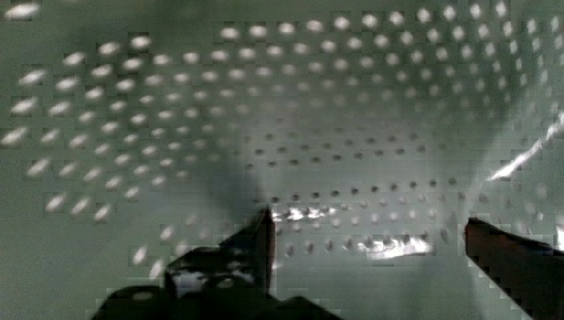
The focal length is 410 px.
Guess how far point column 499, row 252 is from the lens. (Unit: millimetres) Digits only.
147

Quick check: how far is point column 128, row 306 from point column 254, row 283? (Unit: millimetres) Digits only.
32

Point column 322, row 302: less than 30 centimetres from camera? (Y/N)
Y.

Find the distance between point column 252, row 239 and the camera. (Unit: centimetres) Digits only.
13.1

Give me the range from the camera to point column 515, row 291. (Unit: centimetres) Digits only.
13.7

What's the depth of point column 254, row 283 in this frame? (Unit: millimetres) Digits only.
111

